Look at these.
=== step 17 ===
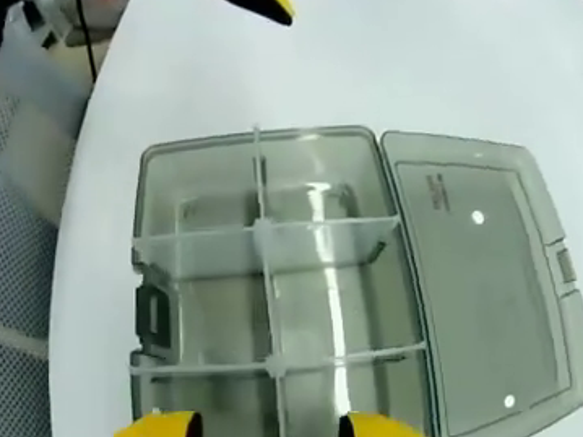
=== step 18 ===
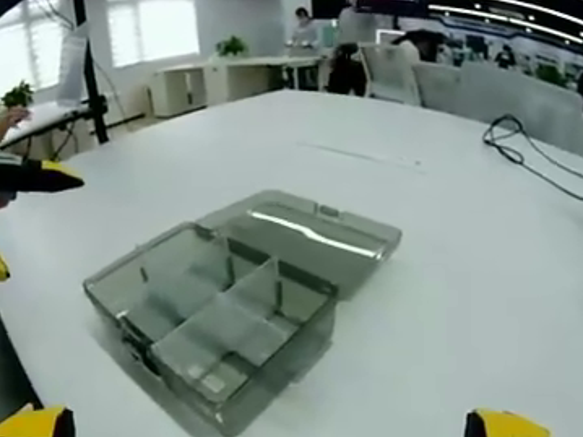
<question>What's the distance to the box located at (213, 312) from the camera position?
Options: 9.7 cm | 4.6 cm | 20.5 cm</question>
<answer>20.5 cm</answer>
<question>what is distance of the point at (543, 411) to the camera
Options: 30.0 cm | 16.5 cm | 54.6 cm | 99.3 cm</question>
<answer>16.5 cm</answer>
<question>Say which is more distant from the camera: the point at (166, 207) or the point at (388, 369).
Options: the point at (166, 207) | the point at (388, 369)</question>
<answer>the point at (166, 207)</answer>
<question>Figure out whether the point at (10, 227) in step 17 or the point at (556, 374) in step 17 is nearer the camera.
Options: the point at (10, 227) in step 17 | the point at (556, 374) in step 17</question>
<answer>the point at (556, 374) in step 17</answer>
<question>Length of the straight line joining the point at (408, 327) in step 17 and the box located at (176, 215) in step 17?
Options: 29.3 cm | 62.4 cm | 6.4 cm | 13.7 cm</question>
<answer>13.7 cm</answer>
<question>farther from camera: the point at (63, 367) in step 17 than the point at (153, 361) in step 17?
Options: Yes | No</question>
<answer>Yes</answer>
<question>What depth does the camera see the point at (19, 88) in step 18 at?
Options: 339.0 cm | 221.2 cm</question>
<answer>221.2 cm</answer>
